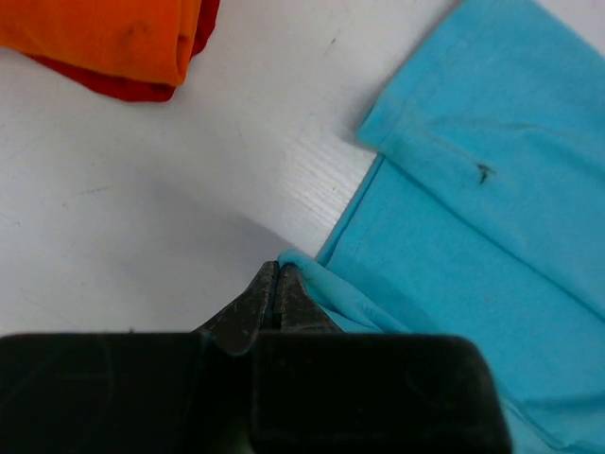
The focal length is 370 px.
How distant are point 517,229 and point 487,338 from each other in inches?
2.53

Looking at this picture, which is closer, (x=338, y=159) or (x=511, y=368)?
(x=338, y=159)

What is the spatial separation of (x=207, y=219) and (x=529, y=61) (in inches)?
7.35

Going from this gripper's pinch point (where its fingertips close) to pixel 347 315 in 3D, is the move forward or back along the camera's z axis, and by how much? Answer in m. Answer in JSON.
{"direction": "forward", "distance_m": 0.042}

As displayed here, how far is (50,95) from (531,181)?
0.824 feet

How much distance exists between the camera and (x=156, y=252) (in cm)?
19.3

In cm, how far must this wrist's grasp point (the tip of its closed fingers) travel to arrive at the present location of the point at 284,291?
3.9

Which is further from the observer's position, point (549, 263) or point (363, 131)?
point (549, 263)

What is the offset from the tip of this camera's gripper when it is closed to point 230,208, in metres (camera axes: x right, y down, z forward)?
(-0.028, -0.028, 0.043)

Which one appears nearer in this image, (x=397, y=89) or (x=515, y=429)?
(x=397, y=89)

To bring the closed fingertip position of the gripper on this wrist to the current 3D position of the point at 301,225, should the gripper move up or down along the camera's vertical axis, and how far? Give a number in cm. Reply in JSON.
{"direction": "up", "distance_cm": 1.9}

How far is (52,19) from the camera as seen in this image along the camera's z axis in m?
0.133

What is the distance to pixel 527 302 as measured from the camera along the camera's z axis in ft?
0.689

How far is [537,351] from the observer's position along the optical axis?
8.43 inches

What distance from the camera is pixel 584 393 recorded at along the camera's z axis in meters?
0.219

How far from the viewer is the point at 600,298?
209 mm

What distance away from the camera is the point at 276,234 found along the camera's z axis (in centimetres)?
19.6

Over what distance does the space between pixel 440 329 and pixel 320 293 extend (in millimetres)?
75

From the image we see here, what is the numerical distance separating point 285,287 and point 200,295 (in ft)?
0.318

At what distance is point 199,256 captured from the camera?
7.66 inches

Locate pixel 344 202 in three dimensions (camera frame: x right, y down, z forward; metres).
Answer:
(0.026, -0.015, 0.197)

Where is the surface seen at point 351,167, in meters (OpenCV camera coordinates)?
(0.029, -0.033, 0.195)

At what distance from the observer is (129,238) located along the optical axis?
191 millimetres

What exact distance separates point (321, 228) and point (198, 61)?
0.104 m

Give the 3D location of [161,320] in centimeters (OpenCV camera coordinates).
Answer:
(-7.1, 4.8, 19.7)
